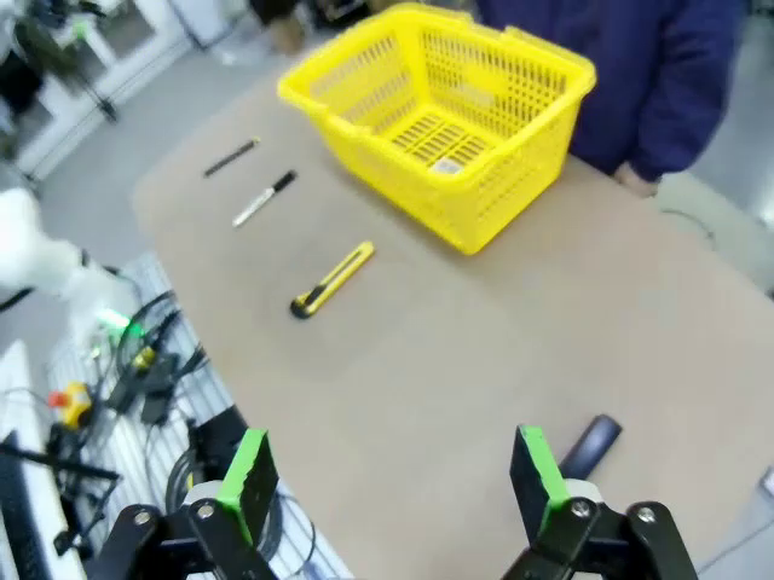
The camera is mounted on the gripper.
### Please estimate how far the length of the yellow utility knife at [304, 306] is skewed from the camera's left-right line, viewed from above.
39°

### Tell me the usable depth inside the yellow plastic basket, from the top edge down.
18 cm

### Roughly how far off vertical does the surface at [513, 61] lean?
6°

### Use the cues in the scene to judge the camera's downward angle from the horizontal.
57°

